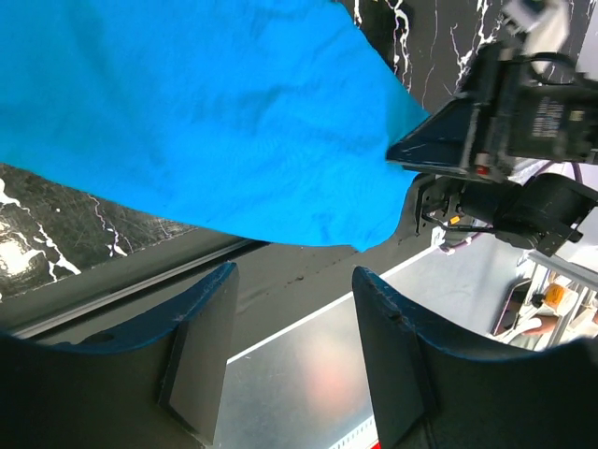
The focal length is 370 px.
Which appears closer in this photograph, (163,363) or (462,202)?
(163,363)

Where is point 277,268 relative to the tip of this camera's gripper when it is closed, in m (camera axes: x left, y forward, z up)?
(0.022, 0.229, -0.023)

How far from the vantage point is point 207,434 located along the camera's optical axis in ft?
0.345

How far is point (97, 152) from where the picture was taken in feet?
0.780

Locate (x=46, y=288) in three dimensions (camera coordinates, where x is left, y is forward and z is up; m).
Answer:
(0.185, 0.262, -0.044)

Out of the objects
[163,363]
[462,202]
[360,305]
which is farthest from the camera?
[462,202]

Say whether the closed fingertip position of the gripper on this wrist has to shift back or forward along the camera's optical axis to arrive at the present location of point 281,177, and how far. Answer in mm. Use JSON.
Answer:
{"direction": "forward", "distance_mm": 147}

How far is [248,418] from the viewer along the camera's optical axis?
460 mm

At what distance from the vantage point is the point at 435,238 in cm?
52.6

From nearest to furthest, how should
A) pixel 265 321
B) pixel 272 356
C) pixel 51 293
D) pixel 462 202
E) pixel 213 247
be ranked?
pixel 51 293 → pixel 213 247 → pixel 265 321 → pixel 272 356 → pixel 462 202

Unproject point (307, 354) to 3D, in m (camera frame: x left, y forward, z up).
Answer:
(-0.010, 0.473, -0.165)

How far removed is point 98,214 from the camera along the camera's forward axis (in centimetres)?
26.0

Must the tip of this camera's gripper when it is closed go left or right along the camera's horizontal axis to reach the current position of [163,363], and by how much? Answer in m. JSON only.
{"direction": "left", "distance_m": 0.025}

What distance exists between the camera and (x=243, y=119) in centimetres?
26.5

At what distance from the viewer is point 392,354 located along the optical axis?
9.3cm

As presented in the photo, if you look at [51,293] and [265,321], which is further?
[265,321]

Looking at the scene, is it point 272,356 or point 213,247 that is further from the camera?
point 272,356

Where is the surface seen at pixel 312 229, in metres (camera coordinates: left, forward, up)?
(-0.012, 0.346, -0.002)

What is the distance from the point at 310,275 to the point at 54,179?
10.23 inches

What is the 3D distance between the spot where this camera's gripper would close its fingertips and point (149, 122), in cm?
16.3

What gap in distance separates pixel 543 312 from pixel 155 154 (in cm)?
107.1

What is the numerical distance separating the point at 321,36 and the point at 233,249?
0.646 ft

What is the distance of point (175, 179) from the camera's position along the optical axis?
0.857ft

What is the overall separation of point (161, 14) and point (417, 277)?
464 mm

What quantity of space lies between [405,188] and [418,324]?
309 mm

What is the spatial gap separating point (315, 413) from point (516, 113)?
0.480 metres

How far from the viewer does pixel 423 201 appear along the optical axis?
46.1cm
